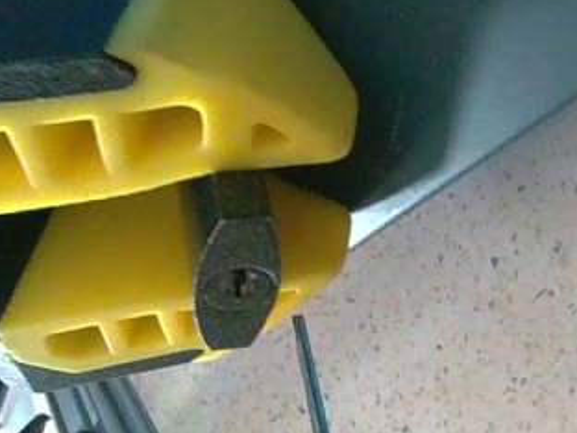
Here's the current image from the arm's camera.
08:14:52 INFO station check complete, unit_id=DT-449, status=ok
Estimate depth: the point at (x=248, y=63). A rough figure will do.
Answer:
10 cm.
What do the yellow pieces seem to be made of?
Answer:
They seem to be made of molded plastic or rubber.
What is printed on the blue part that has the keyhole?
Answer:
The part with the keyhole is dark grey, not blue.
Check the photo: how much farther is the point at (x=185, y=398) than the padlock @ (x=235, y=271)? A rough figure will do.
Answer:
32 cm.
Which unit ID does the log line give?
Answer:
DT-449
Need to know the nearer one: the point at (x=339, y=400) or the point at (x=518, y=424).
Answer:
The point at (x=518, y=424).
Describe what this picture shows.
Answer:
Two chunky yellow pieces with hollow pockets sit close together around a dark part with a keyhole, above a pale speckled surface.
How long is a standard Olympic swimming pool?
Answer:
A standard Olympic swimming pool is 50 meters long.
